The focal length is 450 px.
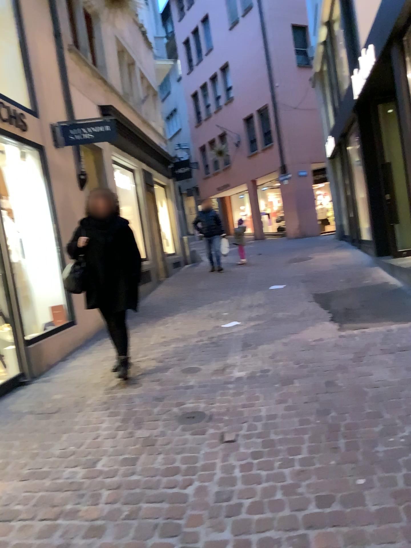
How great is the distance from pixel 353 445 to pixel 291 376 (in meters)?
1.11

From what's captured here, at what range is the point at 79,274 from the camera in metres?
4.09

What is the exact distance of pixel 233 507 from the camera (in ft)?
6.70

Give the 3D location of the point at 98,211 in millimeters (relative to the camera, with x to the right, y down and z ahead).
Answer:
(-959, -507, 4090)

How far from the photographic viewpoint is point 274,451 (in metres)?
2.43

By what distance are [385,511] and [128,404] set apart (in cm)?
200

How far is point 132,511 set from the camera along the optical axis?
2123 mm

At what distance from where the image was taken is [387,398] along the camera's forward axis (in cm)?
278

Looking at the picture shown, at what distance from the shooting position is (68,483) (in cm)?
240

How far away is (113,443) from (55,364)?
2.21 m

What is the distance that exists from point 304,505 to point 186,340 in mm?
3042

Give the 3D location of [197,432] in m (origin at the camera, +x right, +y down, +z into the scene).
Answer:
(-0.05, 1.02, 2.80)

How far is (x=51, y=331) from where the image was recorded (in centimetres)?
485

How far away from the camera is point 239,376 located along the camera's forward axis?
3.65m

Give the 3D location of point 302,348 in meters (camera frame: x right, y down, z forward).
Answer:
(0.87, 0.72, 4.03)

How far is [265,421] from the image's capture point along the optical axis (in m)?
2.80

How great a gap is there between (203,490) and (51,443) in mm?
1181
